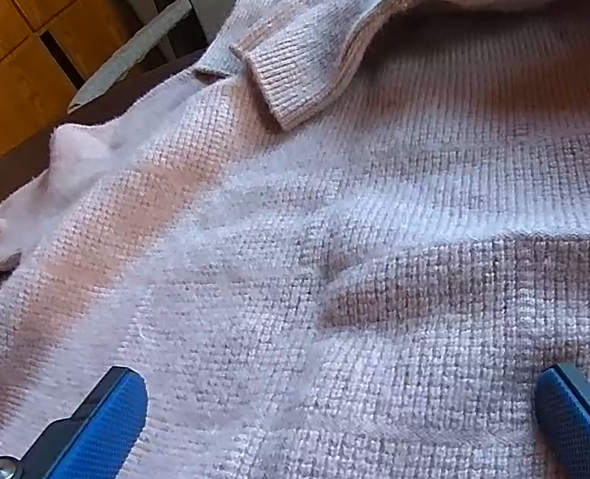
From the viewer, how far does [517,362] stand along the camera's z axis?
0.106 metres

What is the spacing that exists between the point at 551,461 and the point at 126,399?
0.102 meters

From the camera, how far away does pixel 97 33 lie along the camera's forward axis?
1.339 metres

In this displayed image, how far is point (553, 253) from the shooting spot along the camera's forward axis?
0.113 m

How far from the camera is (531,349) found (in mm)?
106

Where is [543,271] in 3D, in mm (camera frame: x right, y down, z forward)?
(66, 9, 113)

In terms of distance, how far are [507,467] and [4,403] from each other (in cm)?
19.5

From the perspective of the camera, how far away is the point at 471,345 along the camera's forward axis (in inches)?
4.49

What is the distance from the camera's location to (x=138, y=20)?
4.780 ft

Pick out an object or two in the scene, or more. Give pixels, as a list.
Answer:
- pink sweater (417, 306)

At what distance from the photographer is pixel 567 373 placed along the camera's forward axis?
89mm

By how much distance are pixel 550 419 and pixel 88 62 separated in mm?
1558

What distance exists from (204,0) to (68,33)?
0.496 metres

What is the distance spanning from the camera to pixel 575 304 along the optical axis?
10.5 cm

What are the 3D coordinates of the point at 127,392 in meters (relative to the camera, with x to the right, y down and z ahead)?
(-0.042, 0.038, 0.108)
